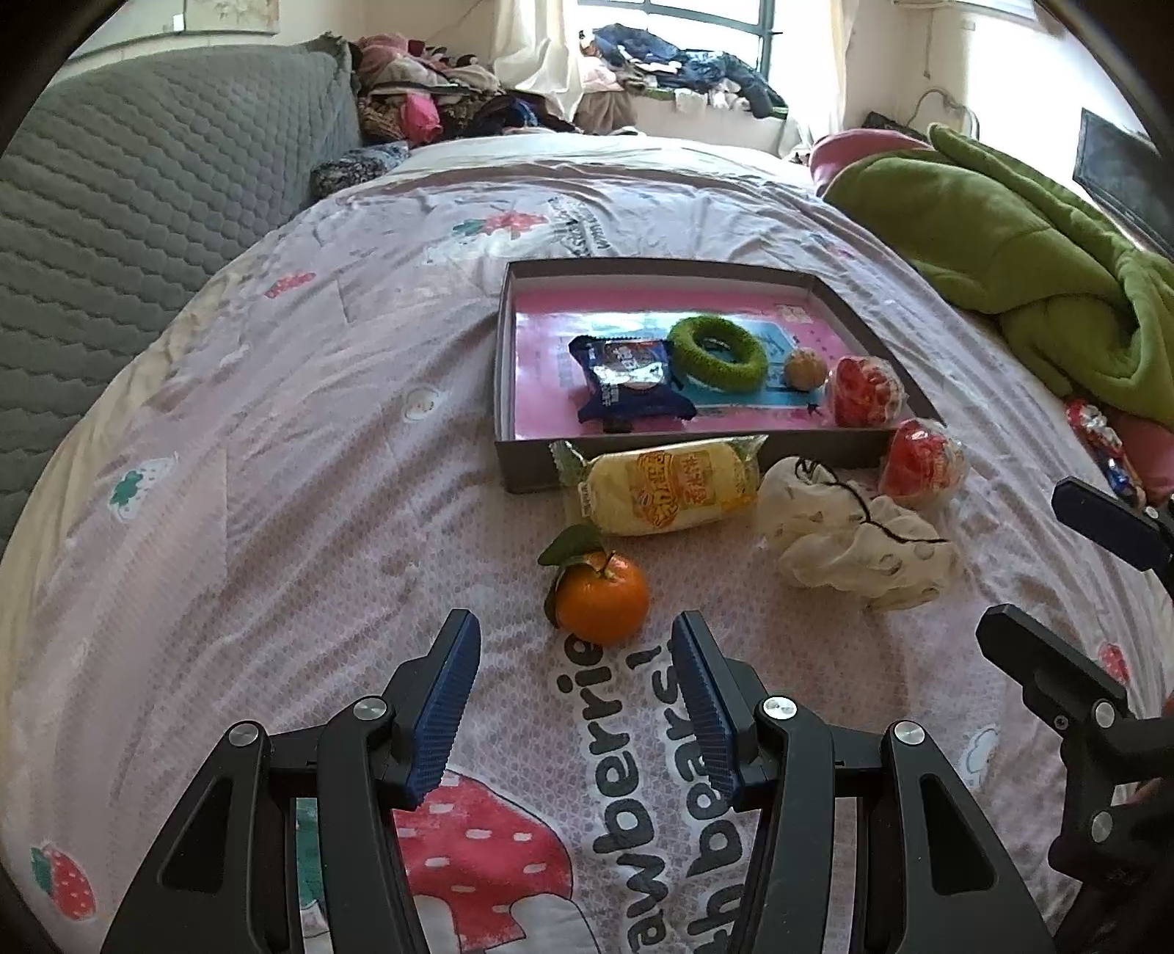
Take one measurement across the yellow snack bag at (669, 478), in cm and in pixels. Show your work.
Physical size ≈ 3.8 cm
Endpoints: (665, 447), (677, 530)
Apparent size = √((677 − 665)² + (530 − 447)²) = 84 px
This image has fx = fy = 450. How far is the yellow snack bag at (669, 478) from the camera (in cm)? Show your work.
Depth = focal length × physical size / apparent size = 450 × 3.8 / 84 = 20.4 cm
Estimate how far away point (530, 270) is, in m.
0.353
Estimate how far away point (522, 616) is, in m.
0.191
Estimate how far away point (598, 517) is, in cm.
20.2
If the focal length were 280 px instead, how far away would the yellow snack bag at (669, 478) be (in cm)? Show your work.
Depth = focal length × physical size / apparent size = 280 × 3.8 / 84 = 12.7 cm
